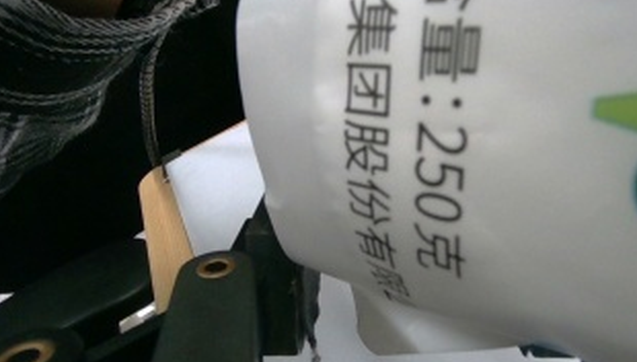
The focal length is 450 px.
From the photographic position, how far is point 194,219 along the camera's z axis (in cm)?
34.3

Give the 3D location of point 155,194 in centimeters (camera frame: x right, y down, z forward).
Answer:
(-14.4, 1.1, 41.2)

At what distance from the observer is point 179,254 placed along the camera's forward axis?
0.330 metres

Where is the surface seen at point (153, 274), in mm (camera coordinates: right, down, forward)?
(-118, 67, 336)

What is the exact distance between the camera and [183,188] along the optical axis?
38.1cm

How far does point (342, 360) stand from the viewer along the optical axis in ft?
0.674

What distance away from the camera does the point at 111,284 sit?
38.2cm

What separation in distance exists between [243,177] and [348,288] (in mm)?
155

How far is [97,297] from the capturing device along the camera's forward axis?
37.6 cm

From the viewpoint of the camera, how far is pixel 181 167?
0.408 meters

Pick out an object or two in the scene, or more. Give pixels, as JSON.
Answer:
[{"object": "pouch", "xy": [543, 126]}]

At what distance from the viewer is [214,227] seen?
0.323 m

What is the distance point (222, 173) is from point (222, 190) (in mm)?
24
